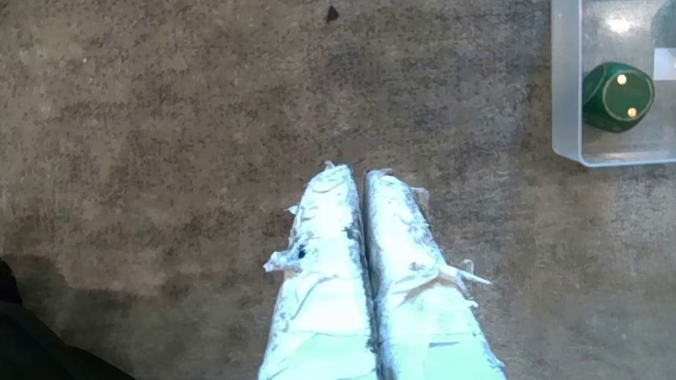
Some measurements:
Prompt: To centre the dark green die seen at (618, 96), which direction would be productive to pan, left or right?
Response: Right.

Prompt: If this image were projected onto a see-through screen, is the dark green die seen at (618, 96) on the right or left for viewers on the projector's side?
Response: Right.

